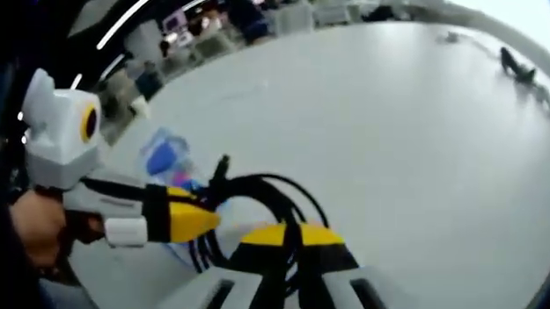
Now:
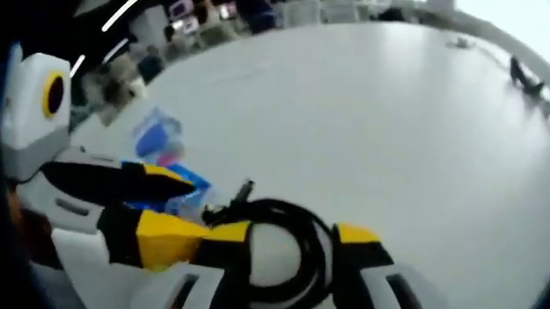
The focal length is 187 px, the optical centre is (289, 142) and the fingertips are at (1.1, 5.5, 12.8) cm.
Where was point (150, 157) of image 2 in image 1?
[165, 177]
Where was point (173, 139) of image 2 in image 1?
[181, 157]
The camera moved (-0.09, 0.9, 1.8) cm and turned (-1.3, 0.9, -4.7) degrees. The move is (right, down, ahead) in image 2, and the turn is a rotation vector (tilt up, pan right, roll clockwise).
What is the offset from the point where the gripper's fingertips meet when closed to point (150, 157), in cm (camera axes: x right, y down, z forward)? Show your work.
In image 1: (165, 177)
Lens distortion: too large to triangulate
Depth by eye: about 24.7 cm
Right of the camera: about -22.9 cm
Down from the camera: about 2.5 cm
Offset = (right, down, depth) - fingertips = (-22.9, 2.5, 24.7) - (1.1, 5.5, 12.8) = (-24.0, -3.0, 11.9) cm
Between the fingers? no
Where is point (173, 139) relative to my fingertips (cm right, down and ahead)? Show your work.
In image 1: (181, 157)
Lens distortion: too large to triangulate
Depth by eye: about 27.2 cm
Right of the camera: about -19.4 cm
Down from the camera: about -0.6 cm
Offset = (right, down, depth) - fingertips = (-19.4, -0.6, 27.2) - (1.1, 5.5, 12.8) = (-20.5, -6.1, 14.4) cm
Between the fingers? no
